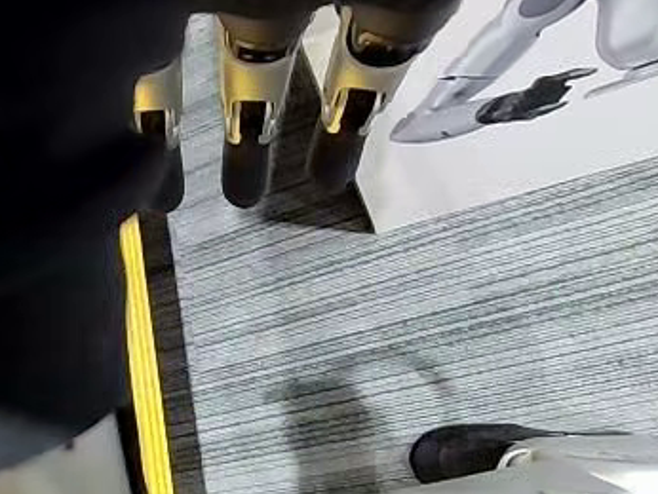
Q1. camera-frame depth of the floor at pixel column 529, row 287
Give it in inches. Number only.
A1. 22.6

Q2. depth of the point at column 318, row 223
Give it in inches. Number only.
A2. 25.2

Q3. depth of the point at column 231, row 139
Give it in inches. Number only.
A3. 6.4

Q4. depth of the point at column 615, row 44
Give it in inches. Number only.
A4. 16.0

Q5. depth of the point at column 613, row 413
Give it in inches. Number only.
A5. 20.9

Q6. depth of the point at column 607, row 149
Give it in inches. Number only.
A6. 21.9

